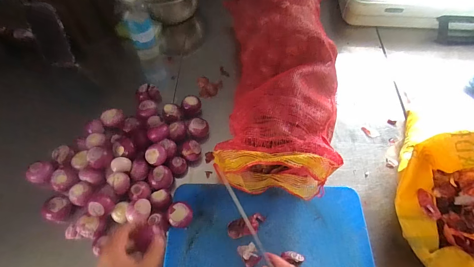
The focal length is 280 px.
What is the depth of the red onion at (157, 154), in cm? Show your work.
Opposite edges: (144, 154), (167, 154)
True size ≈ 5.0 cm
Size in the image = 167 − 144 = 23 px
Distance from the camera = focal length × true size / size in the image = 280 × 5.0 / 23 = 60.9 cm
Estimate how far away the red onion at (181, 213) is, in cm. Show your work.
Opposite edges: (167, 214), (193, 214)
True size ≈ 5.0 cm
Size in the image = 193 − 167 = 26 px
Distance from the camera = focal length × true size / size in the image = 280 × 5.0 / 26 = 53.8 cm
